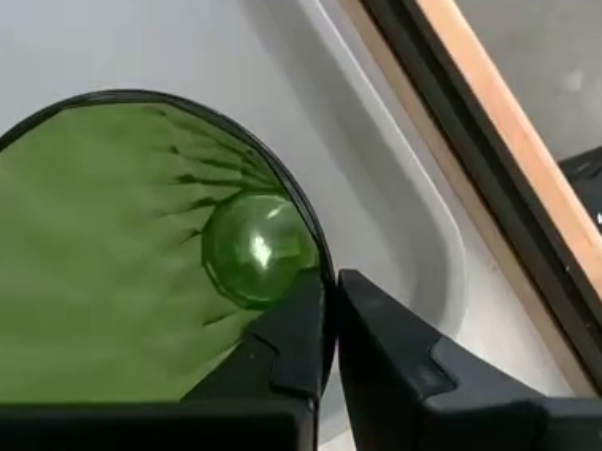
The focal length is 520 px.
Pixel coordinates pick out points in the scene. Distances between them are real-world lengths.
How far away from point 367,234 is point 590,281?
109 millimetres

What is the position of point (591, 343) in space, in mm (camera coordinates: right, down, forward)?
(143, 58, 257)

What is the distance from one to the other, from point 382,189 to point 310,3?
106 mm

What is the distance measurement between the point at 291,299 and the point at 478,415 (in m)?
0.05

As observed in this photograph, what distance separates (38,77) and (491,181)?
0.26m

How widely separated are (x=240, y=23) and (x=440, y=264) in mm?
170

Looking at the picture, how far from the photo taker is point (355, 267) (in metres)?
0.27

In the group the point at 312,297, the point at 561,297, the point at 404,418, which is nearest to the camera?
the point at 404,418

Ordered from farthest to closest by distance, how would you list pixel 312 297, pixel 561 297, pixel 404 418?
pixel 561 297 > pixel 312 297 > pixel 404 418

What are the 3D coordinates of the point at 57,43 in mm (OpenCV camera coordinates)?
(-141, -105, 293)

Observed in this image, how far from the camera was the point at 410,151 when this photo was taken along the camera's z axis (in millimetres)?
270

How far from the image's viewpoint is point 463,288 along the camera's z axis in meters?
0.27

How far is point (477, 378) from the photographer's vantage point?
0.209ft

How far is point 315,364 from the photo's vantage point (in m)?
0.07

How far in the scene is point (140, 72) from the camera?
0.941 ft

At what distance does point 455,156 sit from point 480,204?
2.9cm

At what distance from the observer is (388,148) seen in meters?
0.27

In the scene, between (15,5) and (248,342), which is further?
(15,5)

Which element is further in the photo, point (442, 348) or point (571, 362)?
point (571, 362)

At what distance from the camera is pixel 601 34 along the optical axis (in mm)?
1142

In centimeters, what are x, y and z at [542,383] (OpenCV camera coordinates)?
(12.3, 8.1, 26.6)

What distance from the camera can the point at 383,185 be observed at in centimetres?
28.0

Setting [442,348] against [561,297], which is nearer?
[442,348]
